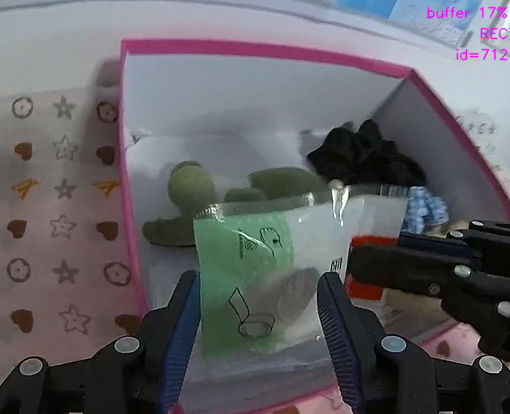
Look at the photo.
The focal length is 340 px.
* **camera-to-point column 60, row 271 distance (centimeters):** 21.3
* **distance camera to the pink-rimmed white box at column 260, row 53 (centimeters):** 25.4
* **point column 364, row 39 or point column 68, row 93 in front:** point column 68, row 93
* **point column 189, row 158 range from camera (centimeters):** 29.5
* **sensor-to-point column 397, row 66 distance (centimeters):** 30.2
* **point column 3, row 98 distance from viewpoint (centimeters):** 22.0
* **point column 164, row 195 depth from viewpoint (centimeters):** 26.5
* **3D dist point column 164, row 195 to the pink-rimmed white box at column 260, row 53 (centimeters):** 14.1
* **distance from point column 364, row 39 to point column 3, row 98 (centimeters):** 35.5
